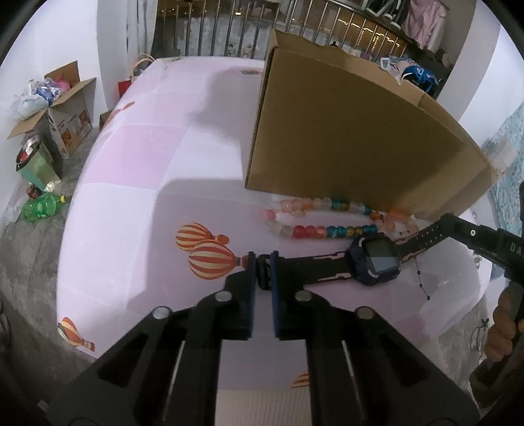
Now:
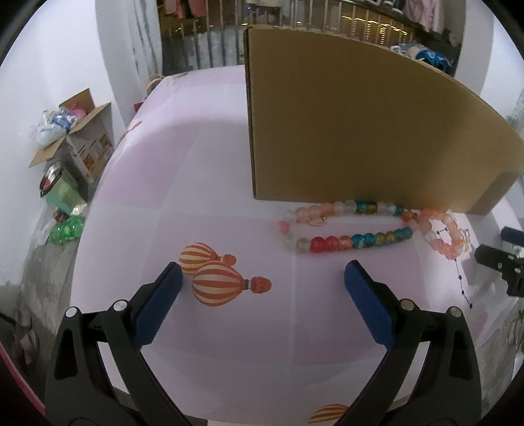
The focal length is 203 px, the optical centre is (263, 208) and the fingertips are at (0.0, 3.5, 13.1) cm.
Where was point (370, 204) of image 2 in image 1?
[343, 203]
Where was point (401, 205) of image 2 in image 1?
[369, 206]
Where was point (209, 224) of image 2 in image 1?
[203, 206]
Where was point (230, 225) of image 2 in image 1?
[223, 209]
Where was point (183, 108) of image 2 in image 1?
[178, 94]
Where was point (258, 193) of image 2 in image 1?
[249, 183]
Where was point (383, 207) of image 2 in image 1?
[354, 206]
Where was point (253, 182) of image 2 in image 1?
[247, 174]
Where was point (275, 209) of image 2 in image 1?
[263, 199]
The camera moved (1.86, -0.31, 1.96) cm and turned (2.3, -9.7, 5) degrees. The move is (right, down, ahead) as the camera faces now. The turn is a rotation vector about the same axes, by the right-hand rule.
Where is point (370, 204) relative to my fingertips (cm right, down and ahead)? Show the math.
In image 1: (343, 203)
Lens distortion: too large to triangulate
Depth by eye ≈ 13.6 cm
Right of the camera ≈ 8.0 cm
Down from the camera ≈ -0.3 cm
From the fingertips = (right, down, depth) - fingertips = (8.0, -0.3, 13.6) - (0.0, 3.5, 13.1) = (8.0, -3.8, 0.5) cm
Between the fingers? no
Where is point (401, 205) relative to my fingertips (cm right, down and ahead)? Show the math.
In image 1: (369, 206)
Lens distortion: too large to triangulate
Depth by eye ≈ 13.7 cm
Right of the camera ≈ 11.2 cm
Down from the camera ≈ -0.3 cm
From the fingertips = (right, down, depth) - fingertips = (11.2, -0.3, 13.7) - (0.0, 3.5, 13.1) = (11.2, -3.8, 0.6) cm
Between the fingers? no
